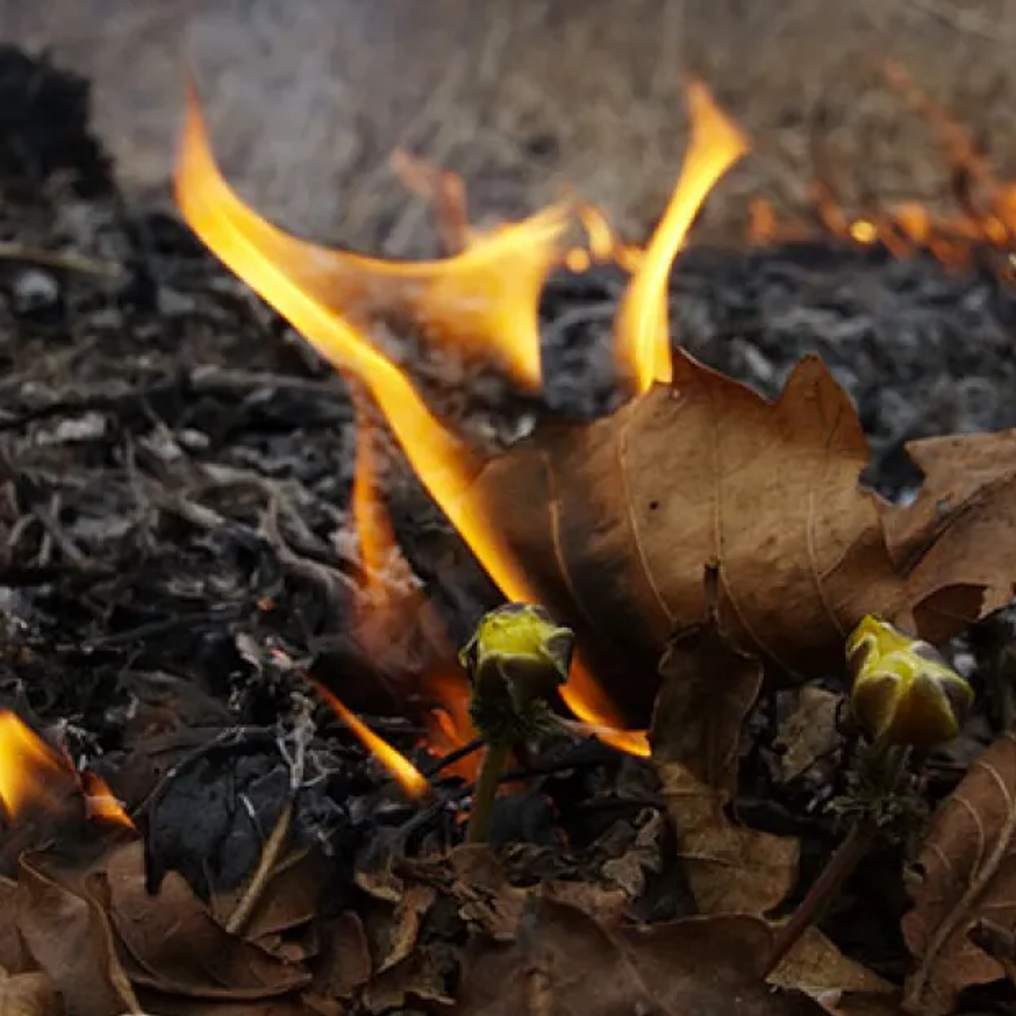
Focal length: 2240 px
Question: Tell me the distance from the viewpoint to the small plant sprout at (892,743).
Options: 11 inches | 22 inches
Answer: 11 inches

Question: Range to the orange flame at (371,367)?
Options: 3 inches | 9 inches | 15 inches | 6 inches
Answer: 15 inches

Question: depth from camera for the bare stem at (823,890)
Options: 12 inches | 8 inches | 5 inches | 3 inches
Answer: 12 inches

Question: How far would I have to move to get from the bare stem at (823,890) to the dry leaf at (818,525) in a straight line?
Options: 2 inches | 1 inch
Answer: 2 inches

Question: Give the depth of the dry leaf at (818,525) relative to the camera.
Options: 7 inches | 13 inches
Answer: 13 inches

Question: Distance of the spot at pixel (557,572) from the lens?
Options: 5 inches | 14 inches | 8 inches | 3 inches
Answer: 14 inches

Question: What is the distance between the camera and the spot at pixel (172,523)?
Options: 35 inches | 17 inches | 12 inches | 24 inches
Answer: 17 inches

